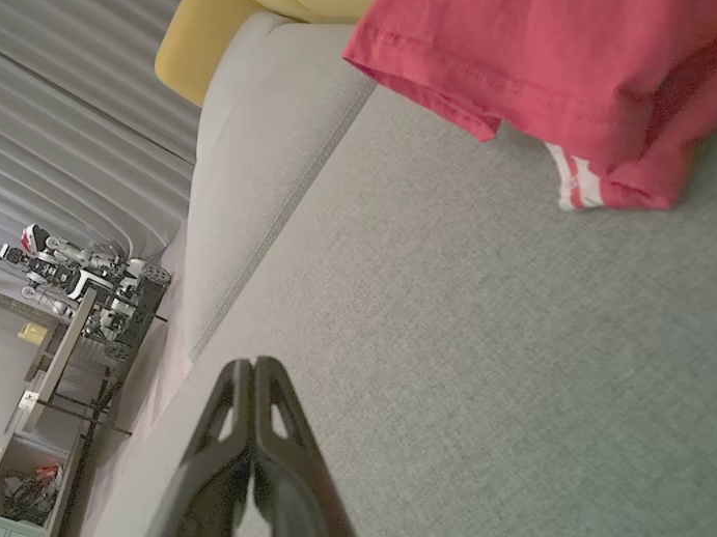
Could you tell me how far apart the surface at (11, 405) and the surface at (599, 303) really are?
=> 343.4 cm
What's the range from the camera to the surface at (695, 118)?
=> 17.9 cm
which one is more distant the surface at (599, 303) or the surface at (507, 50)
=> the surface at (507, 50)
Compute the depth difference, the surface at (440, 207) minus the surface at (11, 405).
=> -244.1 cm
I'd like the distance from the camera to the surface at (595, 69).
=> 18.8 cm
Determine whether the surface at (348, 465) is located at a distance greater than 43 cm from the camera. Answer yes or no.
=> no
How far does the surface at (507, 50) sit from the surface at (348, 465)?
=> 18.7 cm
